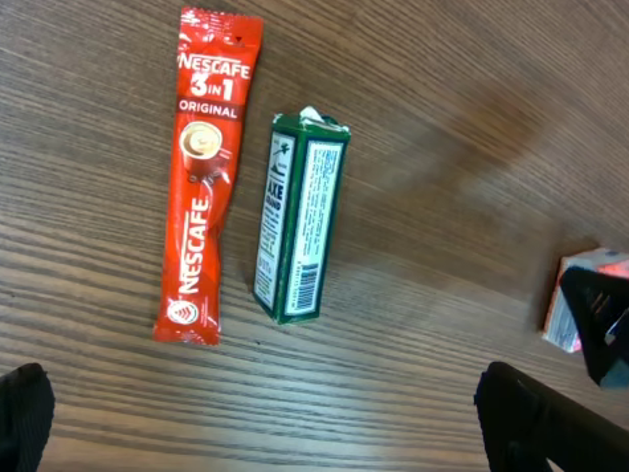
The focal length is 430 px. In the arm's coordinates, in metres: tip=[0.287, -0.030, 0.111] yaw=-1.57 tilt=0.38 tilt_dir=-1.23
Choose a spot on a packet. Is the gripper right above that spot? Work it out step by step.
Packet: at (220, 35)
Going straight down, the gripper lands at: (176, 227)
Gap right in the picture ≈ 0.023 m
Gap up in the picture ≈ 0.083 m
Picture right, in the arm's axes = (cos(yaw), sin(yaw)) = (cos(-1.57), sin(-1.57)) = (0.001, -1.000)
Picture up, in the arm's axes = (-sin(yaw), cos(yaw)) = (1.000, 0.001)
Move = gap right × picture right + gap up × picture up = 0.023 × (0.001, -1.000) + 0.083 × (1.000, 0.001) = (0.083, -0.023) m
Target = tip + move = (0.287, -0.030) + (0.083, -0.023) = (0.370, -0.053) m
Distance to move = √(0.083² + (-0.023)²) = 0.086 m
Lined up (within 0.02 m)? 0.086 ≥ 0.02, so no
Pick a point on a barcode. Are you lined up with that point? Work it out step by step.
Barcode: at (306, 292)
Going straight down, the gripper lands at: (176, 227)
Gap right in the picture ≈ 0.057 m
Gap up in the picture ≈ -0.032 m
Picture right, in the arm's axes = (cos(yaw), sin(yaw)) = (cos(-1.57), sin(-1.57)) = (0.001, -1.000)
Picture up, in the arm's axes = (-sin(yaw), cos(yaw)) = (1.000, 0.001)
Move = gap right × picture right + gap up × picture up = 0.057 × (0.001, -1.000) + (-0.032) × (1.000, 0.001) = (-0.032, -0.057) m
Target = tip + move = (0.287, -0.030) + (-0.032, -0.057) = (0.255, -0.087) m
Distance to move = √((-0.032)² + (-0.057)²) = 0.065 m
Lined up (within 0.02 m)? 0.065 ≥ 0.02, so no
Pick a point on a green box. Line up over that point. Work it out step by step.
Green box: at (309, 145)
Going straight down, the gripper lands at: (176, 227)
Gap right in the picture ≈ 0.054 m
Gap up in the picture ≈ 0.039 m
Picture right, in the arm's axes = (cos(yaw), sin(yaw)) = (cos(-1.57), sin(-1.57)) = (0.001, -1.000)
Picture up, in the arm's axes = (-sin(yaw), cos(yaw)) = (1.000, 0.001)
Move = gap right × picture right + gap up × picture up = 0.054 × (0.001, -1.000) + 0.039 × (1.000, 0.001) = (0.039, -0.054) m
Target = tip + move = (0.287, -0.030) + (0.039, -0.054) = (0.326, -0.084) m
Distance to move = √(0.039² + (-0.054)²) = 0.067 m
Lined up before the move (within 0.02 m)? 0.067 ≥ 0.02, so no
